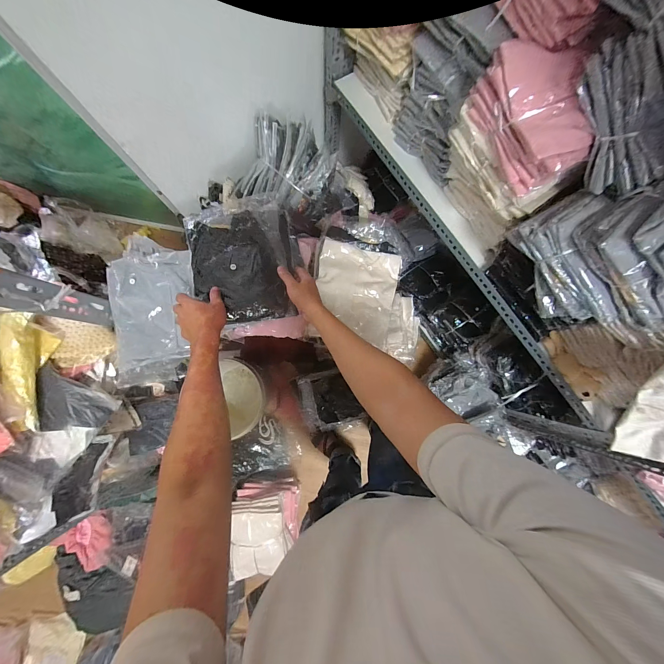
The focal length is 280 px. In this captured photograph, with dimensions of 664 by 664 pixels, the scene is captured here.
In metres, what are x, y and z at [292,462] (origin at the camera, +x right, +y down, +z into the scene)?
(-0.180, 0.600, 1.296)

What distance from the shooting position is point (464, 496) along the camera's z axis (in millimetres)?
248

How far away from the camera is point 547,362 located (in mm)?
720

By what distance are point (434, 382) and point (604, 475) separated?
0.577 metres

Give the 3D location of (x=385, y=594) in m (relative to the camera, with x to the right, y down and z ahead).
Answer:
(0.041, 0.201, 0.216)

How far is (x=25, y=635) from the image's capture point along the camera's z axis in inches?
46.64

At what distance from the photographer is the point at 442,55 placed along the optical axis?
0.584 metres

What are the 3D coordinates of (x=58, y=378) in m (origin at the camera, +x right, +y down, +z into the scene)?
(-0.588, 0.099, 0.607)

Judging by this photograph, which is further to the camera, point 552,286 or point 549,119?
point 552,286

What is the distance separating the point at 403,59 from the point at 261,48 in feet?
1.206

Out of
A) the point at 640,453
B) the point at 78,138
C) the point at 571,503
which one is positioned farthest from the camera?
the point at 78,138

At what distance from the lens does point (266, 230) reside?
63.8cm

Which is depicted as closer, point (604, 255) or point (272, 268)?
point (604, 255)

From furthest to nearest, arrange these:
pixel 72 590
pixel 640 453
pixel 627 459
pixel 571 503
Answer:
pixel 72 590, pixel 627 459, pixel 640 453, pixel 571 503

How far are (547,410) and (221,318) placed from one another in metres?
1.097

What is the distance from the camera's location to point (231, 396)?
134.0 centimetres

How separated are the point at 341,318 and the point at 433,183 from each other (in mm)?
474

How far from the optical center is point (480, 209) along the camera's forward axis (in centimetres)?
73.2

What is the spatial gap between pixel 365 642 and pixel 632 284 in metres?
0.644

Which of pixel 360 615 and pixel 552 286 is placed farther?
pixel 552 286

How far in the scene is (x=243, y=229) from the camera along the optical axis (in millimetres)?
632

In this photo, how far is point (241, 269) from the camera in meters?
0.625

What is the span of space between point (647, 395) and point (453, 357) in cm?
73.6
